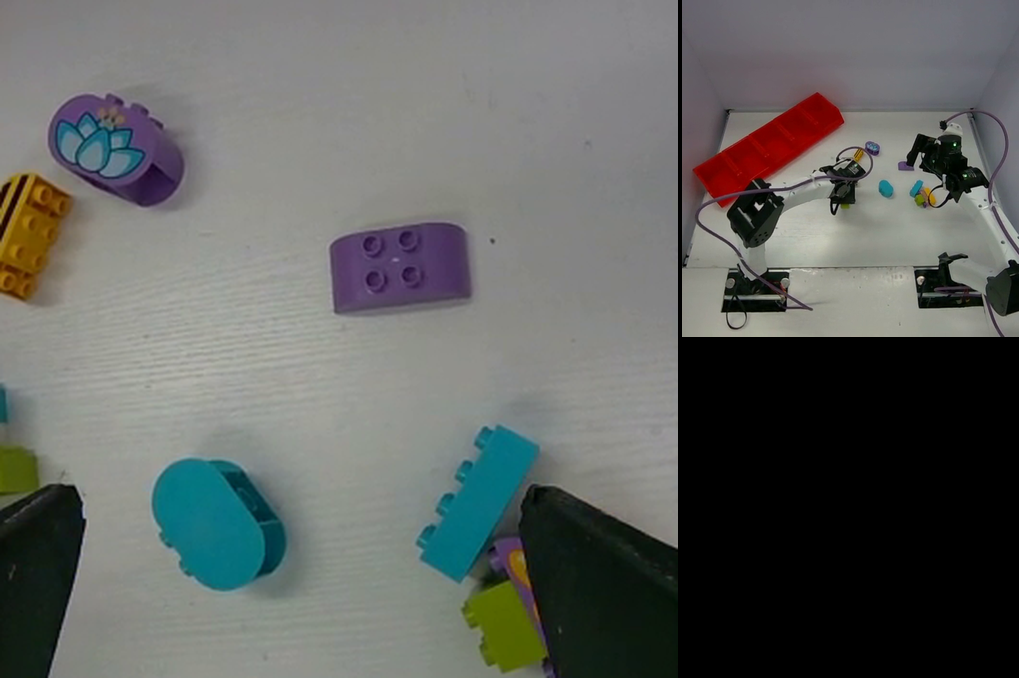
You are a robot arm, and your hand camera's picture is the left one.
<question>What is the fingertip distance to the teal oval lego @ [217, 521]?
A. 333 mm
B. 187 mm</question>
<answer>B.</answer>
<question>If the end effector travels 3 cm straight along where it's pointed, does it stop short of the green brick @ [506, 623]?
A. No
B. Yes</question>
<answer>B.</answer>
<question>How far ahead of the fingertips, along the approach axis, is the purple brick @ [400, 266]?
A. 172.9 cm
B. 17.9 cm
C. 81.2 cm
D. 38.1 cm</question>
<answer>B.</answer>
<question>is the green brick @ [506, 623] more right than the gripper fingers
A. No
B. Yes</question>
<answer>B.</answer>
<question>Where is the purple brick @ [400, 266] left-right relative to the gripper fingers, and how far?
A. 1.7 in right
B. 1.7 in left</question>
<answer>A.</answer>
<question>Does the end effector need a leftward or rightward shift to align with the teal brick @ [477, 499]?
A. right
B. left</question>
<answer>A.</answer>
